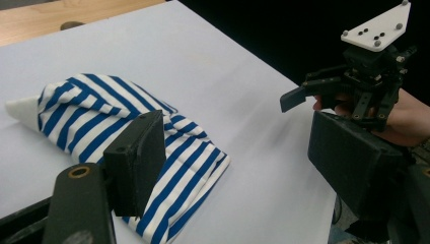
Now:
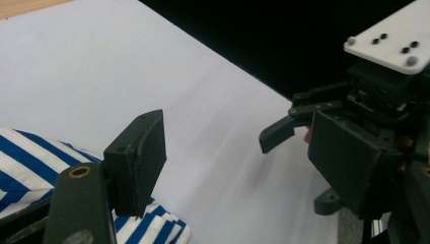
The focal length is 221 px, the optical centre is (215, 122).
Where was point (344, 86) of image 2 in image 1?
[342, 67]
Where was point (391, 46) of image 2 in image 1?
[369, 35]
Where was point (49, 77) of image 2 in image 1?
[135, 57]
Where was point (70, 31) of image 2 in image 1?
[145, 28]
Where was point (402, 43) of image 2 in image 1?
[375, 33]
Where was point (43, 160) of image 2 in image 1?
[145, 99]
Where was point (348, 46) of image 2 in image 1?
[343, 36]
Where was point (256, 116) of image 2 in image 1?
[277, 98]
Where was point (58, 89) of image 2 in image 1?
[141, 65]
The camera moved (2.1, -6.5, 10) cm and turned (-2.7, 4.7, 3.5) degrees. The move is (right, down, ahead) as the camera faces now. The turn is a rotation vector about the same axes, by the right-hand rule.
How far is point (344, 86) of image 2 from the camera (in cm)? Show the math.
Match in image 1: (342, 67)
Lens distortion: small
Without the rotation = (342, 67) rotated by (2.7, -4.7, -3.5) degrees = (317, 51)
Disparity in y = 51 − 86 = -35 px
Pixels from centre = 51 − 122 = -71 px
Depth = (focal length × move down − pixels from centre × move ahead) ÷ disparity = (221 × (-6.5) − (-71) × 10) ÷ (-35) = (-1436.5 − (-710)) ÷ (-35) = -726.5 ÷ (-35) = 20.8 cm
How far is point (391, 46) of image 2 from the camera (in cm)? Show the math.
Match in image 1: (369, 35)
Lens distortion: small
Without the rotation = (369, 35) rotated by (2.7, -4.7, -3.5) degrees = (341, 19)
Disparity in x = 341 − 391 = -50 px
Pixels from centre = 341 − 215 = 126 px
Depth = (focal length × move right − pixels from centre × move ahead) ÷ disparity = (221 × 2.1 − 126 × 10) ÷ (-50) = (464.1 − 1260) ÷ (-50) = -795.9 ÷ (-50) = 15.9 cm
